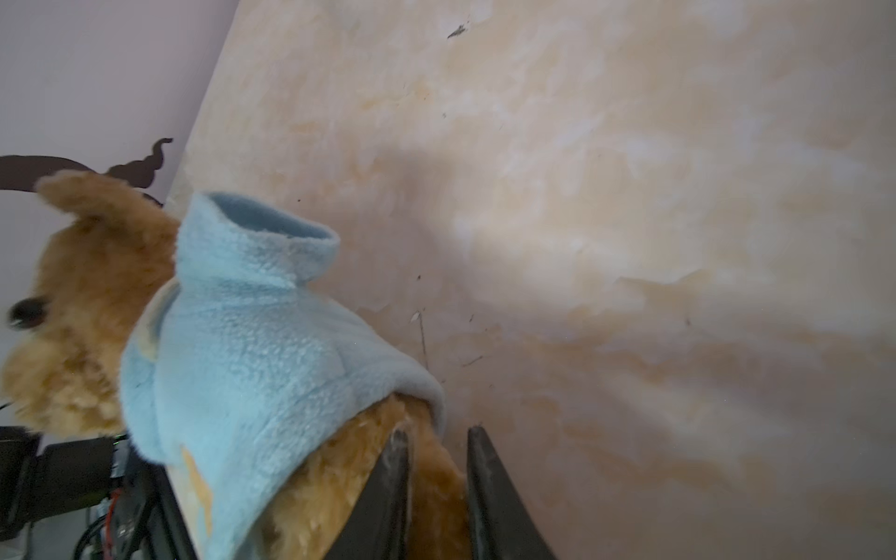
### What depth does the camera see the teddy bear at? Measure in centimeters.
The depth of the teddy bear is 15.7 cm.

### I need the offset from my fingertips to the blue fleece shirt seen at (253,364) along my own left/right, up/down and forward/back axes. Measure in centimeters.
From the current fingertip position, the blue fleece shirt is reached by moving 5.2 cm left, 2.1 cm up and 0.9 cm forward.

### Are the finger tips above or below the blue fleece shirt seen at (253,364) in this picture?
The finger tips appear below the blue fleece shirt seen at (253,364) in the picture.

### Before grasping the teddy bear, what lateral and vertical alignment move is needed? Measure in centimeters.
The in-plane displacement between the gripper axis and the teddy bear amounts to 16.2 cm left and 1.8 cm up.

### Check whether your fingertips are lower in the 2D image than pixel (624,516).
No.

